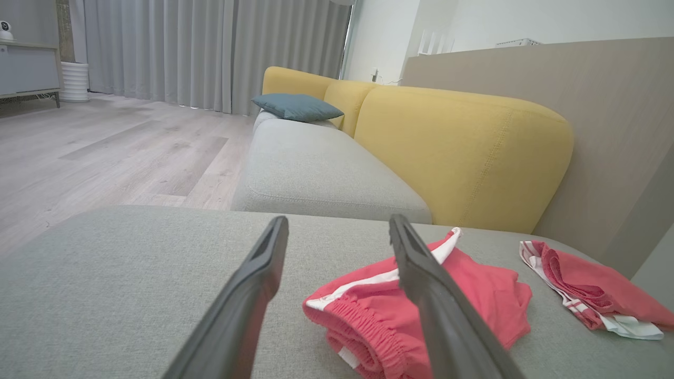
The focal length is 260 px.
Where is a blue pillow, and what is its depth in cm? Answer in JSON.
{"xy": [298, 107], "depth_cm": 166.2}
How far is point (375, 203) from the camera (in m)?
0.708
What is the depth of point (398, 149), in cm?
108.9
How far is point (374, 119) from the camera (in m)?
1.405
